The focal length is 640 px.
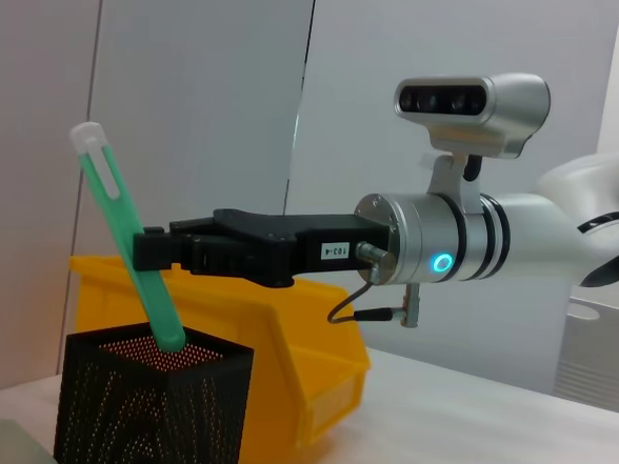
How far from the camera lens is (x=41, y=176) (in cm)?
53.5

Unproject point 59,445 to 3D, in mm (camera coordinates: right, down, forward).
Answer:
(-130, 111, 333)

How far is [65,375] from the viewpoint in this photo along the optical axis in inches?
13.02

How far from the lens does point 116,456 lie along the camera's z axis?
1.028 ft

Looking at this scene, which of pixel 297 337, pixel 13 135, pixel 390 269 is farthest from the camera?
pixel 297 337

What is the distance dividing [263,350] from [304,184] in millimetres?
518

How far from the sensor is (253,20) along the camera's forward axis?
78.8 centimetres

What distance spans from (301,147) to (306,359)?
44.2 centimetres

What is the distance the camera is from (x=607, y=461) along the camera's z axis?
1.931 feet

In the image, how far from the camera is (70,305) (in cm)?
58.8

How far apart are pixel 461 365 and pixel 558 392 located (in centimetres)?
94.9

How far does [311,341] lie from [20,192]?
0.273 m

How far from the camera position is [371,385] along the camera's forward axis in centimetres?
70.4

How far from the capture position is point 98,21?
0.566m

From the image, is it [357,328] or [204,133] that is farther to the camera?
[204,133]

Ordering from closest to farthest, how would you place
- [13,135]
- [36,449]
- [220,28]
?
[36,449]
[13,135]
[220,28]

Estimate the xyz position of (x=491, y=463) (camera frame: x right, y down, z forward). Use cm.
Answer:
(15.1, 19.3, 54.1)

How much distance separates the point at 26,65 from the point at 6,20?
37 mm

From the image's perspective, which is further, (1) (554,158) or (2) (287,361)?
(1) (554,158)

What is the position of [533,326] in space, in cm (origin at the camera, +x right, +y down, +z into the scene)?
(29.7, 12.6, 86.4)

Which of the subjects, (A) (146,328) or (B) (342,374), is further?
(B) (342,374)

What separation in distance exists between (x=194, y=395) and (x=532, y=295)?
650 mm

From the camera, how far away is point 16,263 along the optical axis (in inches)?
20.75
